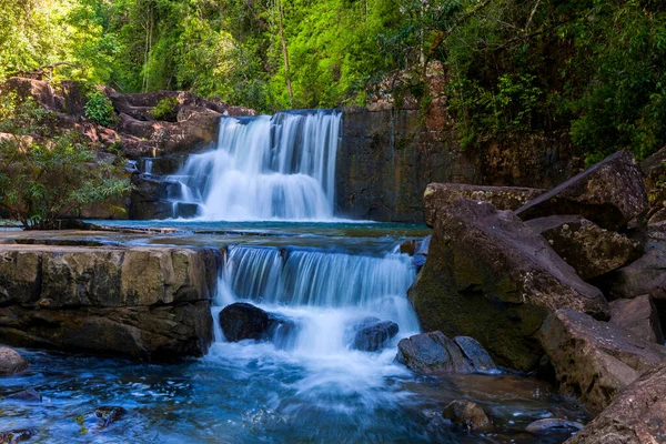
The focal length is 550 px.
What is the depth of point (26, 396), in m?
4.85
